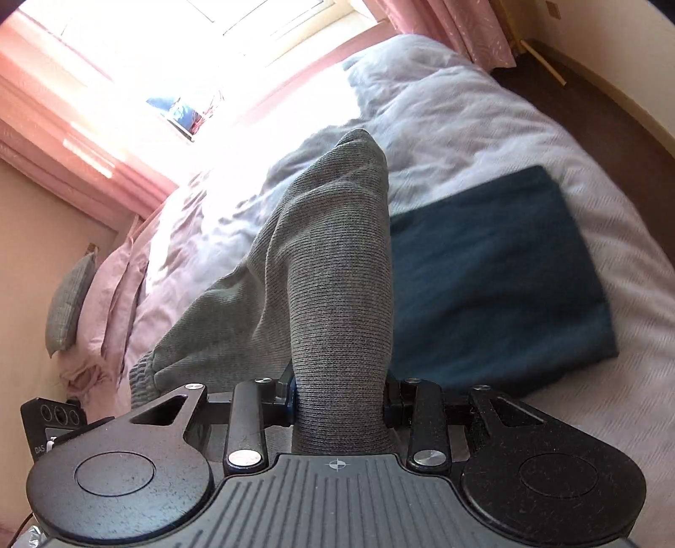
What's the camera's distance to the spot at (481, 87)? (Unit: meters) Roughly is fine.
0.40 m

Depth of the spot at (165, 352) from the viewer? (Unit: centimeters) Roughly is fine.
21 cm

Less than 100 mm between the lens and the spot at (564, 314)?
nope

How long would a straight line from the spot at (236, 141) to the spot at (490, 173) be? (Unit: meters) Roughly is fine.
0.93 m

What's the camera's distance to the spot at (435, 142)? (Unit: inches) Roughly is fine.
17 in

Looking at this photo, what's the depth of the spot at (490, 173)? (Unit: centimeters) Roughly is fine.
33 cm

